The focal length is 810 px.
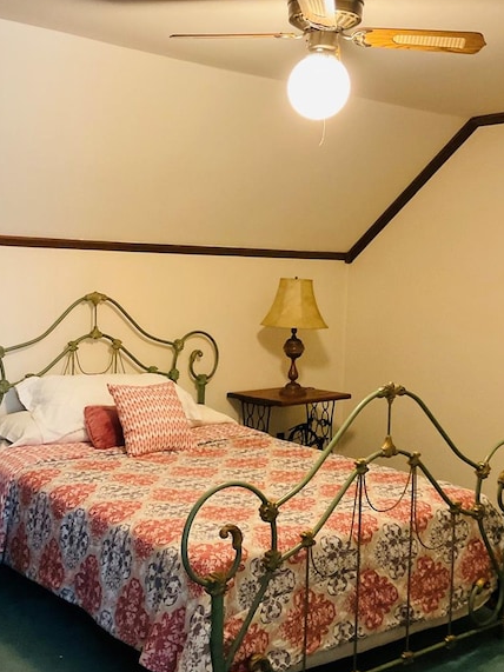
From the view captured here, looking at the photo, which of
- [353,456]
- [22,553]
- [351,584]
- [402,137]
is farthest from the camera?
[353,456]

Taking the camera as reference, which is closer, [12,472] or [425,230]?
[12,472]

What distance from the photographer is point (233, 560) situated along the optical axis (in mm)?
2553

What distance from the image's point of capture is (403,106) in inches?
181

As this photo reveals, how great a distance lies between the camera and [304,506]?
3140 mm

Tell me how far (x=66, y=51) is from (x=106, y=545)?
2.04 m

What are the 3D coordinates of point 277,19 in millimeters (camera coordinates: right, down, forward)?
(94, -1191, 3100)

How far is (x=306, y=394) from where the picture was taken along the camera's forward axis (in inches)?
207

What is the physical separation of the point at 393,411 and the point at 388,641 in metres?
2.51

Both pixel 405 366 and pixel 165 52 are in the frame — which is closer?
pixel 165 52

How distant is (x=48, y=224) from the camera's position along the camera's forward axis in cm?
426

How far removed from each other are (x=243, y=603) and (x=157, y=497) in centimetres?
75

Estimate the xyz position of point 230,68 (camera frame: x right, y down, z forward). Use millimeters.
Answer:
(-104, -1259, 3867)

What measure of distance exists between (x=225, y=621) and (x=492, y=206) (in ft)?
10.7

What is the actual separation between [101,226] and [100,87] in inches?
38.1

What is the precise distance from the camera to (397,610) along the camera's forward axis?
305 cm

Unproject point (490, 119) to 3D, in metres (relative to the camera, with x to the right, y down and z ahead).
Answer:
(1.40, -1.27, 4.88)

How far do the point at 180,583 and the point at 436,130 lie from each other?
340 cm

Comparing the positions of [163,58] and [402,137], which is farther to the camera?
[402,137]

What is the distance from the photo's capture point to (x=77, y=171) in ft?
13.2

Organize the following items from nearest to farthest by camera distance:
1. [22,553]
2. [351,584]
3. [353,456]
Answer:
[351,584]
[22,553]
[353,456]

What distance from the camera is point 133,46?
3526mm

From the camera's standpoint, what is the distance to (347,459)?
3863 mm
